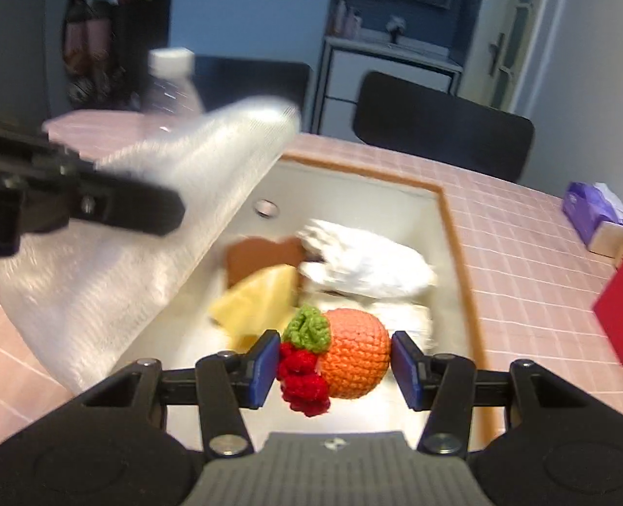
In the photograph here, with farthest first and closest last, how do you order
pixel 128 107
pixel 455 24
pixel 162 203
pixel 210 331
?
pixel 128 107
pixel 455 24
pixel 210 331
pixel 162 203

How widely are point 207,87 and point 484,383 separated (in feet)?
2.68

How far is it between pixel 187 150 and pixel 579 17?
3.729 ft

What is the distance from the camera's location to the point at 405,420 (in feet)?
0.90

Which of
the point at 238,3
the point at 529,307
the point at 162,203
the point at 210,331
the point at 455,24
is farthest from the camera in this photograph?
the point at 455,24

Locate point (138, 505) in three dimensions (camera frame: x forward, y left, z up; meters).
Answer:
(0.043, 0.029, -0.040)

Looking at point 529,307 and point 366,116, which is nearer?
point 529,307

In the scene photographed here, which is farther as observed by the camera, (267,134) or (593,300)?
(593,300)

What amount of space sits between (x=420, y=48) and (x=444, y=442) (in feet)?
8.50

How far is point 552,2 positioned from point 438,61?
110.5cm

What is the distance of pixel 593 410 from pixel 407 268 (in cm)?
25.4

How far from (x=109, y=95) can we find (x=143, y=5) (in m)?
0.87

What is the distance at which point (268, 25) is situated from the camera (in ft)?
5.56

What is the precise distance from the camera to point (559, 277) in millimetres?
454

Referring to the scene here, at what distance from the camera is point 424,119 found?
733 mm

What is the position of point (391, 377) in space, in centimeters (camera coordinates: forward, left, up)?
(30.7, -7.0, -11.1)

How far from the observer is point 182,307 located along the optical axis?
0.33m

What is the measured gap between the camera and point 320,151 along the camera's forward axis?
0.65 m

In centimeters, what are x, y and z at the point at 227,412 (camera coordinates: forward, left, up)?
(7.4, 1.9, -3.5)

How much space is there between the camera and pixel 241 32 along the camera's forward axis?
5.692 feet

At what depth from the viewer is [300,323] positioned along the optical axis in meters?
0.15

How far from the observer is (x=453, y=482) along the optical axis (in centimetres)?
4.7

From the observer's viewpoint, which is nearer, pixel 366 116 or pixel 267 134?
pixel 267 134
